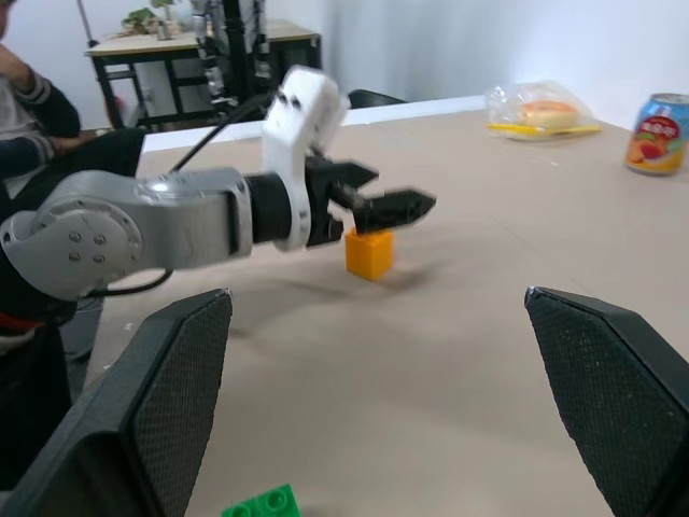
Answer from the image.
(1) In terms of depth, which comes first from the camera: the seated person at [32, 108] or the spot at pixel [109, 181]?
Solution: It's the spot at pixel [109, 181].
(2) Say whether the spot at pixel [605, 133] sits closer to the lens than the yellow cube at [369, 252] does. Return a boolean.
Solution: False
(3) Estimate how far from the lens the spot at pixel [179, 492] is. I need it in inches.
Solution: It's roughly 2.7 inches from the lens.
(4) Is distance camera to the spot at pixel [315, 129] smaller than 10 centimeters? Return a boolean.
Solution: False
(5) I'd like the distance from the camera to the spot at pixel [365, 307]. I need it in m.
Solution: Roughly 0.336 meters.
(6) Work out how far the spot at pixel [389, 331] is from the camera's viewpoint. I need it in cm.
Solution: 31.2 centimeters, roughly.
